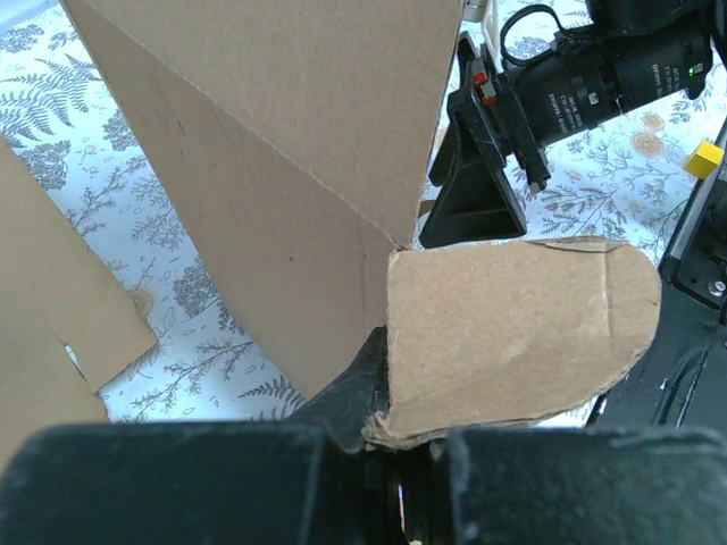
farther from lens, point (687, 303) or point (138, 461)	Point (687, 303)
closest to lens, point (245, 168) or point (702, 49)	Point (245, 168)
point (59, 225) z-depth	43.5 cm
